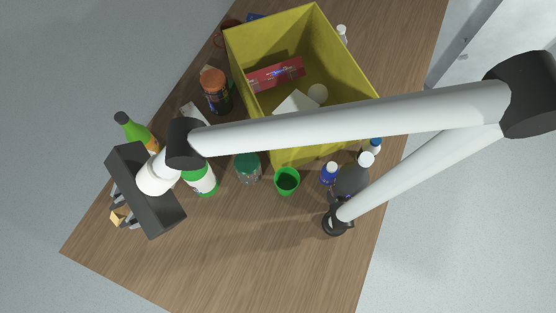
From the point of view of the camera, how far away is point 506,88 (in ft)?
0.850

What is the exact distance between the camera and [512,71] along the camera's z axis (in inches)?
10.19

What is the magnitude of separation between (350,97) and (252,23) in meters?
0.368

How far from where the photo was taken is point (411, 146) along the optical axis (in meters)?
1.842

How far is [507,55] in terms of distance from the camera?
144.9 cm

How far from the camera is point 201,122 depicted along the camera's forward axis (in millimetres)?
417

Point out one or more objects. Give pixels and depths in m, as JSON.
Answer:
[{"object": "bottle", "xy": [328, 172], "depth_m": 0.822}, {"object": "jar", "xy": [216, 91], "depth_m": 0.866}, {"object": "can", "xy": [248, 167], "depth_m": 0.798}]

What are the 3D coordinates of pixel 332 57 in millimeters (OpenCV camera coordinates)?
(170, -310, 915)

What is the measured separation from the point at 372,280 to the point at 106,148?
68.96 inches

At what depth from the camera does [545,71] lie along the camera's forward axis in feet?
0.809

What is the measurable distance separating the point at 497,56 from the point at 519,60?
1.578 m

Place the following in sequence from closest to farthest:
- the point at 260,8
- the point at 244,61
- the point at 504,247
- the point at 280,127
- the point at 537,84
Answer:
the point at 537,84 < the point at 280,127 < the point at 244,61 < the point at 260,8 < the point at 504,247

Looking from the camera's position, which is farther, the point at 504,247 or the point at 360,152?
the point at 504,247

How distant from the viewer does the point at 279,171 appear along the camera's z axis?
82.7cm

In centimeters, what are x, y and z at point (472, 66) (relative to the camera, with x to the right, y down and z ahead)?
(106.8, -49.2, 160.3)

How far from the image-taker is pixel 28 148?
6.037 ft

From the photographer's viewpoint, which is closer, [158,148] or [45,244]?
[158,148]

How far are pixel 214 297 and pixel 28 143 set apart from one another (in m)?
1.842
